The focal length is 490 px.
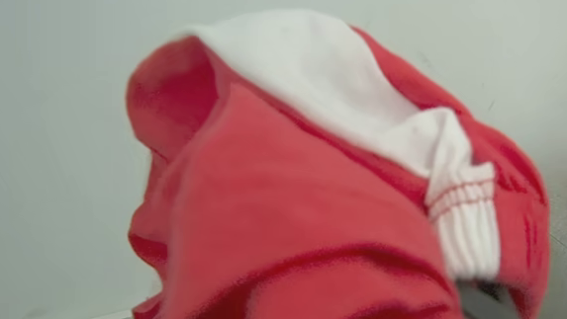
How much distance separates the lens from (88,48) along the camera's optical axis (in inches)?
23.72

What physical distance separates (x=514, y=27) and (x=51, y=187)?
702mm

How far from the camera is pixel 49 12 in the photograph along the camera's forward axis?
577mm

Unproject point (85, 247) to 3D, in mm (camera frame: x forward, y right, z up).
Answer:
(708, -250, -117)

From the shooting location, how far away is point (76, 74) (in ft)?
2.004

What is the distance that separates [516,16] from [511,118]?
0.192 meters

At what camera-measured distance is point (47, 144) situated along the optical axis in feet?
2.087

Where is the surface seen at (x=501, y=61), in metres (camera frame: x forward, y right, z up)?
(0.777, 0.367, 0.173)

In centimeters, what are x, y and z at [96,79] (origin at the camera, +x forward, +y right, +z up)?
(62.0, -20.2, 8.8)

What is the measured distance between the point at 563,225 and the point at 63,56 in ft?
1.945

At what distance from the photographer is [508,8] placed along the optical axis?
0.733 meters

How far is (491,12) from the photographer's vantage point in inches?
28.69

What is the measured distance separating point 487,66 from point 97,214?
621mm

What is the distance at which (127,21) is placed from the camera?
0.601m

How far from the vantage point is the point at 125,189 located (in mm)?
688

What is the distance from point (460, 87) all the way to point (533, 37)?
176mm

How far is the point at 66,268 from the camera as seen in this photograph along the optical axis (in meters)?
0.712
